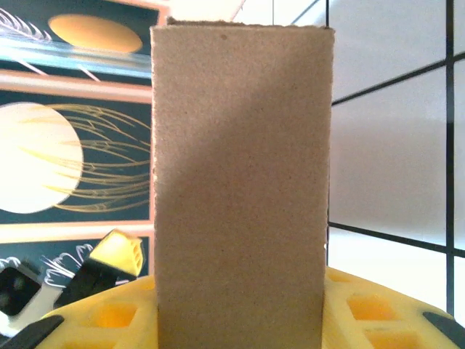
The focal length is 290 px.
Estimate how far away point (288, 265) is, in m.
0.067
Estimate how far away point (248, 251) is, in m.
0.067
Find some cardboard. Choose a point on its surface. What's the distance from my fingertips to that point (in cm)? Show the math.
Where the fingertips would meet: pixel (238, 283), depth ≈ 9.3 cm
Cardboard: pixel (243, 91), depth ≈ 6.2 cm
Ahead = object depth − fingertip depth = 6.2 − 9.3 = -3.1 cm
Right of the fingertips ≈ 0.0 cm
Down from the fingertips ≈ -5.3 cm
Straight-line distance = √(ahead² + right² + down²) = √((-3.1)² + 0.0² + (-5.3)²) = 6.1 cm
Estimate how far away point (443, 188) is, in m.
0.153
